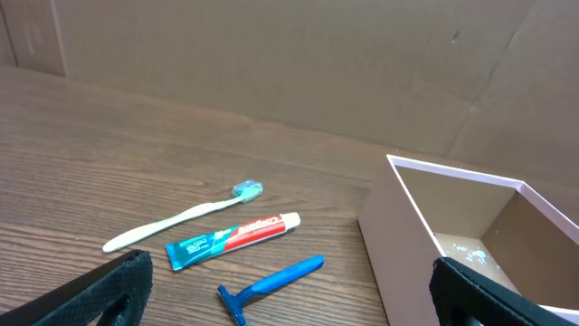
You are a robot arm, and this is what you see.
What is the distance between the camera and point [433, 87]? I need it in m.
0.561 metres
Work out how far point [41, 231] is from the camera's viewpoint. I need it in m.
0.274 metres
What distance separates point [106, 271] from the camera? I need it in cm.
7.5 centimetres
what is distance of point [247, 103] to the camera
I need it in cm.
58.9 centimetres
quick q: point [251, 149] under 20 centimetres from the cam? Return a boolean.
False
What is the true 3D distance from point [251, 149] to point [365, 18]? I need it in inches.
11.7 inches
